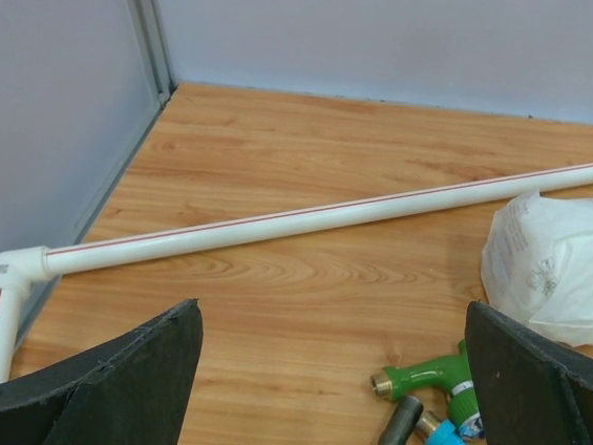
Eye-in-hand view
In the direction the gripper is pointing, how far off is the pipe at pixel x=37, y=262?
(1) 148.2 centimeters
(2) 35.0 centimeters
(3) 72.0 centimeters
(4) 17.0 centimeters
4
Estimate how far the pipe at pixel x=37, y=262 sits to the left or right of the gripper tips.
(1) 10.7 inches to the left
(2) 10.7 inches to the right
1
